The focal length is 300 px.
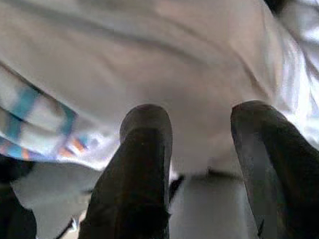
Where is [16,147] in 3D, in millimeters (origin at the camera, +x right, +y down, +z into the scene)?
(-83, 16, 172)

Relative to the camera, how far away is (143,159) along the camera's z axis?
0.068 meters

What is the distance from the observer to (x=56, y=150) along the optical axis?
144 mm

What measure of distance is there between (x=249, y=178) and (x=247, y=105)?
0.083 feet

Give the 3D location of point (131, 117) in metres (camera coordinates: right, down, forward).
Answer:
(-0.009, -0.001, 0.094)

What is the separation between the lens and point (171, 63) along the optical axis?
0.143 meters

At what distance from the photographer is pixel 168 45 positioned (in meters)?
0.141

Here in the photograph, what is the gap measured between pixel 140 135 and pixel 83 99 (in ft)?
0.194

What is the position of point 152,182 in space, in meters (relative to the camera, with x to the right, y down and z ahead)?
(-0.002, 0.013, 0.063)

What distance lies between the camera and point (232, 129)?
110 mm

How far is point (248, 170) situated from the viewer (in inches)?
3.39

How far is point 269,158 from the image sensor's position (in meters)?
0.070

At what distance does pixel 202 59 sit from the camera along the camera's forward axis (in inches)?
5.83

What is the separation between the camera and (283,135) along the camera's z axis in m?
0.074
